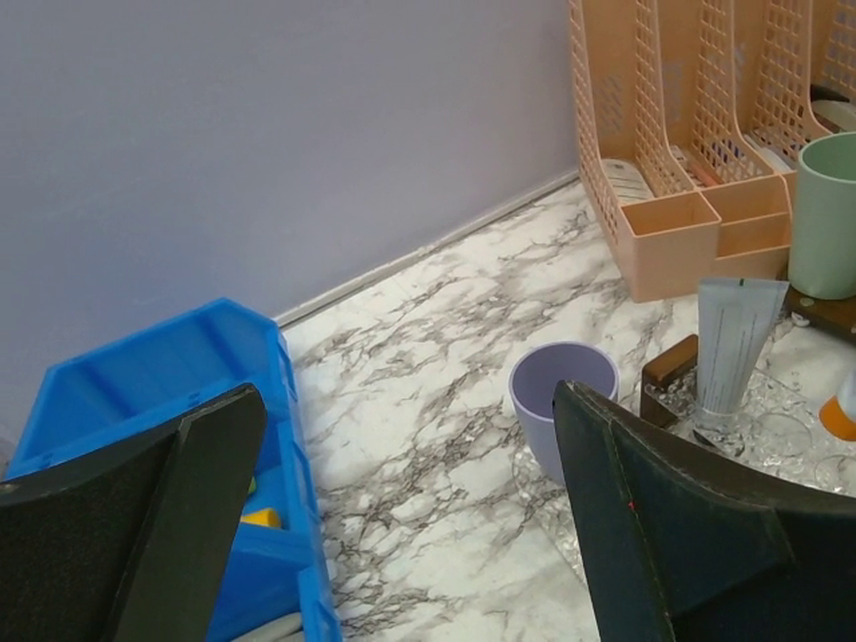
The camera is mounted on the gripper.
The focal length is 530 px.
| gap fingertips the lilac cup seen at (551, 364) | 28.5 cm |
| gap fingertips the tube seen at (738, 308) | 27.5 cm |
